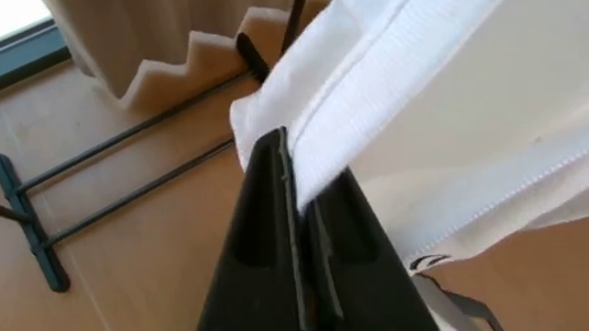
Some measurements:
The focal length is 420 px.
### From the camera, how far is point x=48, y=58? Reply in plain English.
I'd estimate 113.8 centimeters.

### Please tell me the depth of point x=232, y=80 as seen from the camera. Reply in plain English.
Estimated at 123.4 centimeters.

### Find how much deeper point x=283, y=15 is than point x=158, y=174 in this image. Reply in plain English.
Around 17.7 centimeters, I think.

### Estimate how far from the lens point x=64, y=65 is. Reply in plain English.
About 117.6 centimeters from the camera.

